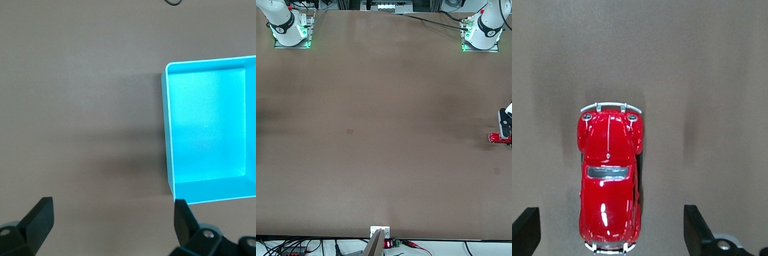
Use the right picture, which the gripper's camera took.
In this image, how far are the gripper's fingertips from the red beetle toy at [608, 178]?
It's 2.5 cm.

